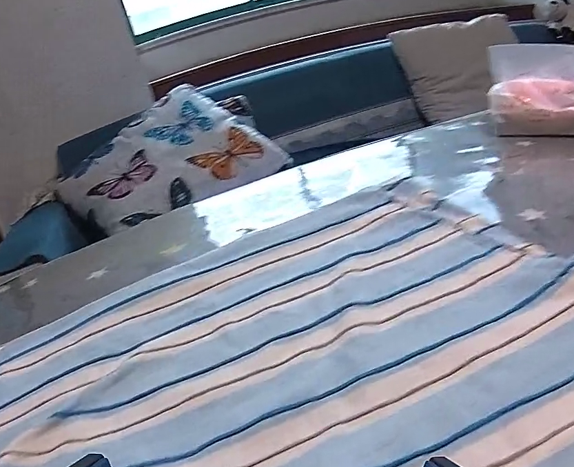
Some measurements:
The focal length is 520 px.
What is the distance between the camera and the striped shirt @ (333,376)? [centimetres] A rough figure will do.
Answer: 26
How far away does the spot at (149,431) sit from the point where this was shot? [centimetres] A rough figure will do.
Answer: 26
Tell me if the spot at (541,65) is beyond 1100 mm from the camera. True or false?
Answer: false
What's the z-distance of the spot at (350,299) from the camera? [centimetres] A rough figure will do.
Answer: 33
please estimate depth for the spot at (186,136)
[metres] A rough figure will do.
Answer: 1.65
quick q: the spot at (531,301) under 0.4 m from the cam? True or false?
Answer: true
